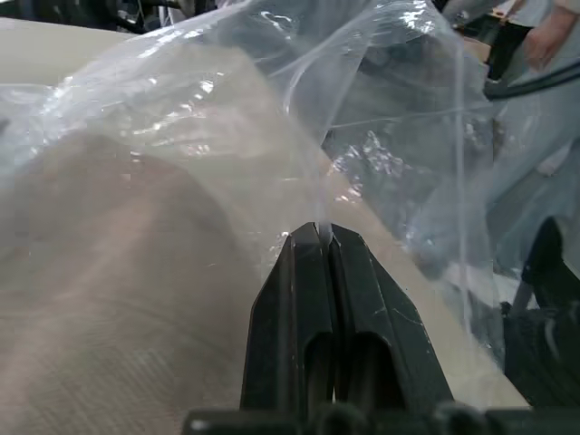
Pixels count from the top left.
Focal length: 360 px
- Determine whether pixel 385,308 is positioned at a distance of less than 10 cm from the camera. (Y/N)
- Y
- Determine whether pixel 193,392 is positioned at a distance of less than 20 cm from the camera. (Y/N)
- Y
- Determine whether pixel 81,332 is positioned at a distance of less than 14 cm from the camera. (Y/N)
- Y
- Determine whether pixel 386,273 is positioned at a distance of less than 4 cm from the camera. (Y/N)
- N
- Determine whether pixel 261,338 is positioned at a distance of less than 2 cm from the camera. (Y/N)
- N
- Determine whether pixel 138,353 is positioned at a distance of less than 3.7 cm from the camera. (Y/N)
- N
